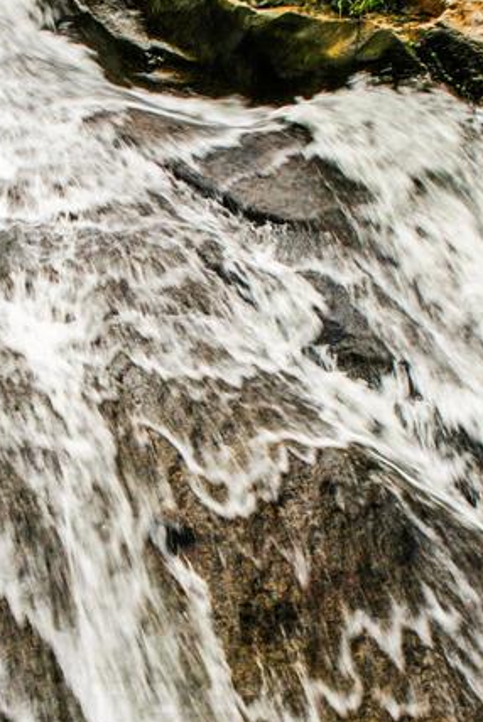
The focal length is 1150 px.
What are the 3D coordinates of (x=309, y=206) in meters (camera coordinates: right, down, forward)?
(0.38, -0.87, 6.44)

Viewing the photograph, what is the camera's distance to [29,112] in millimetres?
6542

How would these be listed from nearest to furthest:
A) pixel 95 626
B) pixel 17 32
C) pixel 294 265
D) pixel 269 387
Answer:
pixel 95 626
pixel 269 387
pixel 294 265
pixel 17 32

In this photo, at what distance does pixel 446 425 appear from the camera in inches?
226

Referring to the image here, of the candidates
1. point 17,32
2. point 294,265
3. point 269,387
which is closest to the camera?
point 269,387

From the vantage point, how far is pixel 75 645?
13.5 feet

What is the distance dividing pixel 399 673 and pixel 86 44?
5110mm

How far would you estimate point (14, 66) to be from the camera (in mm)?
7016

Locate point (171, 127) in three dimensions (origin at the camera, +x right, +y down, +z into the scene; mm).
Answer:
(-424, -1409, 6848)

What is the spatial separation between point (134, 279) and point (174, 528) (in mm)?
1426

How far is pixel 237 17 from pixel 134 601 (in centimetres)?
452

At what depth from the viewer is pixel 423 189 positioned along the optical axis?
6.71 meters

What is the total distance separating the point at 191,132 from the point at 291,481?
2.88 metres

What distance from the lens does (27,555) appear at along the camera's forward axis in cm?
422

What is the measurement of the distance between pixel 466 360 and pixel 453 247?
0.80 m

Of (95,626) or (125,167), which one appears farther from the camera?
(125,167)

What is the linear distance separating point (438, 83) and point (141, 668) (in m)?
4.47

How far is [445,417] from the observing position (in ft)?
18.9

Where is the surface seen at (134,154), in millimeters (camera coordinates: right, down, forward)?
(-606, -1169, 6406)

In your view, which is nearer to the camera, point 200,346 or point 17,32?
point 200,346

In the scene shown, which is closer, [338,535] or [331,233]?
[338,535]

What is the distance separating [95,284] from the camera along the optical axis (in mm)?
5341

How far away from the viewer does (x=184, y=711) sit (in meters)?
4.11
